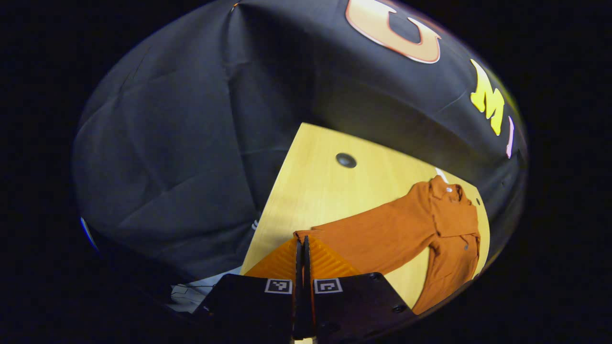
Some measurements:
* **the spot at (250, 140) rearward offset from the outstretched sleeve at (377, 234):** 26.1 cm
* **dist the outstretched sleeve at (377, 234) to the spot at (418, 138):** 37.6 cm
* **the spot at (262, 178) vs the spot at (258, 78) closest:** the spot at (258, 78)
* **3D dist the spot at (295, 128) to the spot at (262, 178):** 25.5 cm
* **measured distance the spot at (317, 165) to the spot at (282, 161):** 28.3 cm
